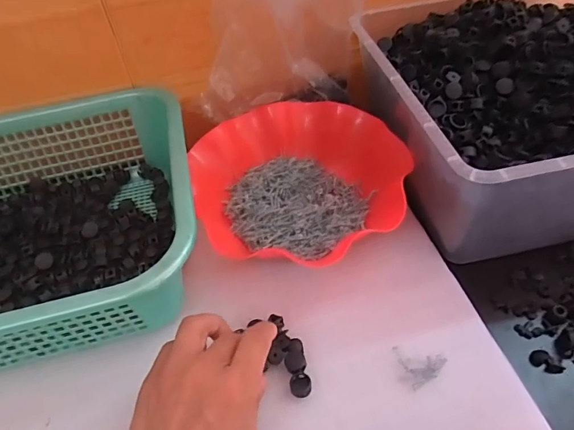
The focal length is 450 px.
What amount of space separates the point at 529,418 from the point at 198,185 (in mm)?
363

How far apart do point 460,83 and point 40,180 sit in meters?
0.48

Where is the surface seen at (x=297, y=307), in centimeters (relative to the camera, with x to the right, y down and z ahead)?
(1.0, 8.5, 40.7)

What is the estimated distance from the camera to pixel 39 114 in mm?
504

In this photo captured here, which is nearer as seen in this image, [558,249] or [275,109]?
[558,249]

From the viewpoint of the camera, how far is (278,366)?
370 mm

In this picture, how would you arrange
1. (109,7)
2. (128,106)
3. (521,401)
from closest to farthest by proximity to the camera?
(521,401), (109,7), (128,106)

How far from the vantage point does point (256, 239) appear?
0.44 m

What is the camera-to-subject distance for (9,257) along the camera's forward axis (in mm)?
456

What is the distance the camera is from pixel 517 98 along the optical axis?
0.42 meters

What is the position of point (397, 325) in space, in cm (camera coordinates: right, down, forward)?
(9.6, 9.6, 38.7)

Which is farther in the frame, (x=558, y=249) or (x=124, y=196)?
(x=124, y=196)

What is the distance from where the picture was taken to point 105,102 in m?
0.51

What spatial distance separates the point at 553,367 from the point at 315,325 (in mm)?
196

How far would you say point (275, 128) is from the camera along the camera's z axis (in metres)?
0.52

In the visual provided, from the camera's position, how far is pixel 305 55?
1.658 feet

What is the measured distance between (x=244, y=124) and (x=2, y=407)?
1.157 feet

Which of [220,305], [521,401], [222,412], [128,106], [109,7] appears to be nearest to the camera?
[222,412]

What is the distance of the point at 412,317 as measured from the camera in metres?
0.39

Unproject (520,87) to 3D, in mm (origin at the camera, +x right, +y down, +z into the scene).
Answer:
(219, -120, 420)

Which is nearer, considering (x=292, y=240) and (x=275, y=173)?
(x=292, y=240)

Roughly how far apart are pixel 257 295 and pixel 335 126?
213 millimetres

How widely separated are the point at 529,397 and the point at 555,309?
0.293 feet
